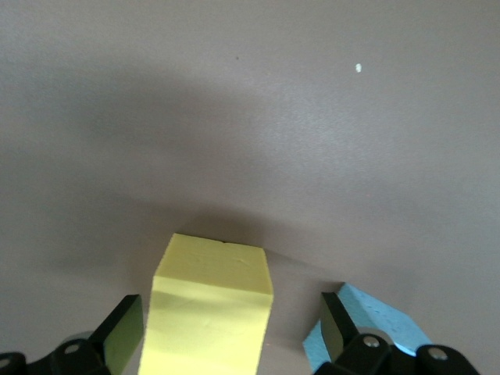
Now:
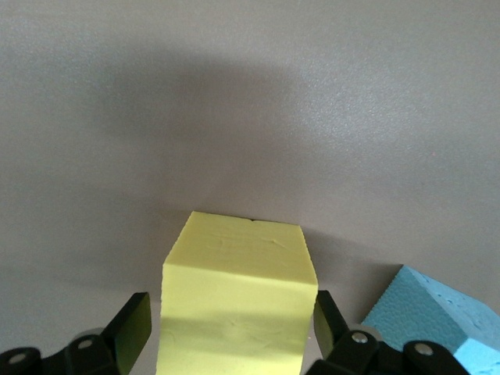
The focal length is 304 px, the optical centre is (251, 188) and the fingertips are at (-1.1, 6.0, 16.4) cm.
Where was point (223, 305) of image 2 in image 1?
[199, 310]
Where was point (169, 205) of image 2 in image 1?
[153, 227]
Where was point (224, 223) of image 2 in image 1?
[201, 244]
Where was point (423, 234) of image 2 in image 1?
[360, 258]
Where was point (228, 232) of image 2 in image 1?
[204, 252]
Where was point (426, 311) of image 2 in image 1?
[358, 318]
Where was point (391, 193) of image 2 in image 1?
[336, 224]
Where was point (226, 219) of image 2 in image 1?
[202, 241]
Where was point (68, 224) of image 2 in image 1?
[62, 240]
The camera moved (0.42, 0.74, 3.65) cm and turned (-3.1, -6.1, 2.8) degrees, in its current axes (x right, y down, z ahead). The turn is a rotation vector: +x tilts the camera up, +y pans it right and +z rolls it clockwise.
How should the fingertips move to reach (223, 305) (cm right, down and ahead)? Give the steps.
Match in image 1: (199, 310)
Lens distortion: small
Without the rotation = (199, 310) rotated by (3.1, 6.1, -2.8) degrees = (238, 292)
Disparity in x = 238 - 223 = 15 px
Pixels from centre = 238 - 251 = -13 px
Depth = (focal length * move right - pixels from centre * move ahead) / disparity = (304 * 0.42 - (-13) * 3.65) / 15 = (127.68 - (-47.45)) / 15 = 175.13 / 15 = 11.7 cm
Right of the camera = (x - centre x) * depth / focal length = (223 - 251) * 11.7 / 304 = -1.1 cm
Down from the camera = (y - centre y) * depth / focal length = (305 - 188) * 11.7 / 304 = 4.5 cm
Offset = (right, down, depth) - fingertips = (-1.1, 4.5, 11.7) - (-1.1, 6.0, 16.4) = (0.0, -1.5, -4.7) cm
Between the fingers? no
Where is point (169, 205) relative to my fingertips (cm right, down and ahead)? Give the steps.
Match in image 1: (153, 227)
Lens distortion: small
Without the rotation = (153, 227) rotated by (3.1, 6.1, -2.8) degrees = (190, 213)
Disparity in x = 190 - 169 = 21 px
Pixels from centre = 190 - 251 = -61 px
Depth = (focal length * move right - pixels from centre * move ahead) / disparity = (304 * 0.42 - (-61) * 3.65) / 21 = (127.68 - (-222.65)) / 21 = 350.33 / 21 = 16.7 cm
Right of the camera = (x - centre x) * depth / focal length = (169 - 251) * 16.7 / 304 = -4.5 cm
Down from the camera = (y - centre y) * depth / focal length = (205 - 188) * 16.7 / 304 = 0.9 cm
Offset = (right, down, depth) - fingertips = (-4.5, 0.9, 16.7) - (-1.1, 6.0, 16.4) = (-3.4, -5.1, 0.3) cm
Between the fingers? no
